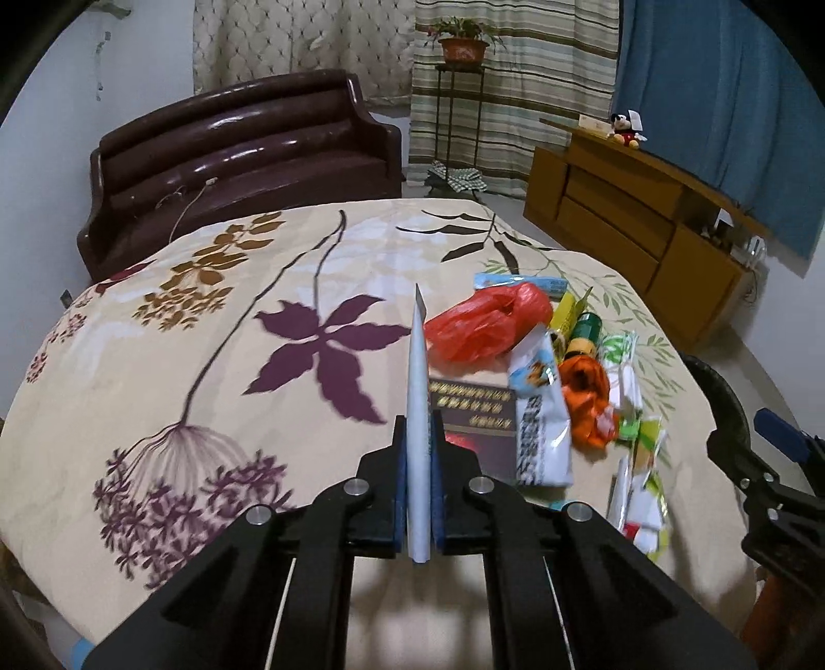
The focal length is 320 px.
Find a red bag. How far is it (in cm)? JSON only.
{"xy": [482, 327], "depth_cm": 20.0}
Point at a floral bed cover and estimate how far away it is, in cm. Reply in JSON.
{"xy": [236, 370], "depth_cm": 20.4}
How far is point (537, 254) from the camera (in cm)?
34.3
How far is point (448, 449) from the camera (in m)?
0.096
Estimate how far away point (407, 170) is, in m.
2.153
